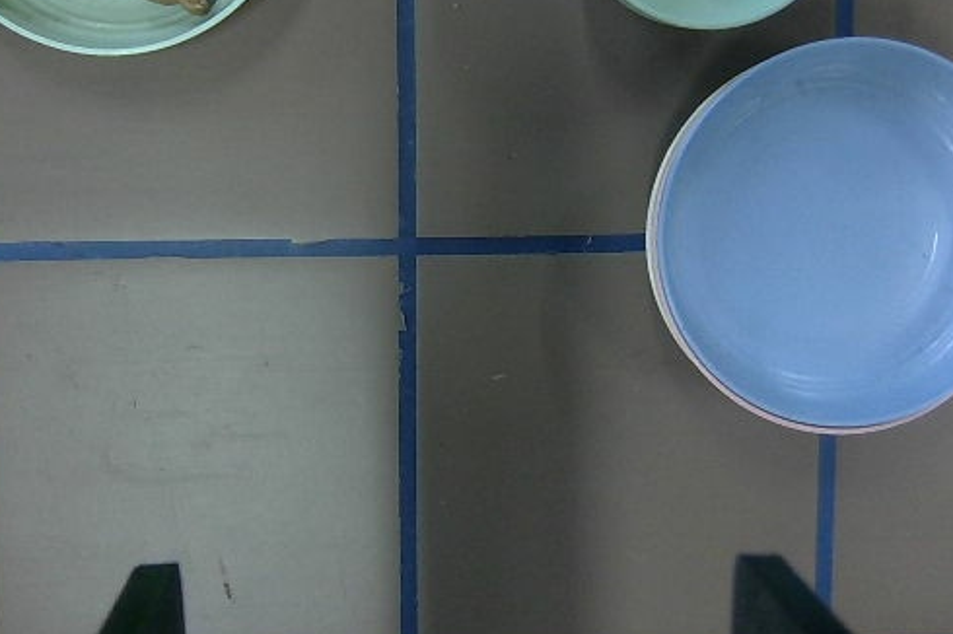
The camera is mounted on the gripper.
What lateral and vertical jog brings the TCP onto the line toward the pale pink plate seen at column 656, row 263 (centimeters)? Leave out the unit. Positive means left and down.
[-12.9, -1.8]
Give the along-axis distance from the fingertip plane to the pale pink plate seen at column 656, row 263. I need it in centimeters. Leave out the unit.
31.9
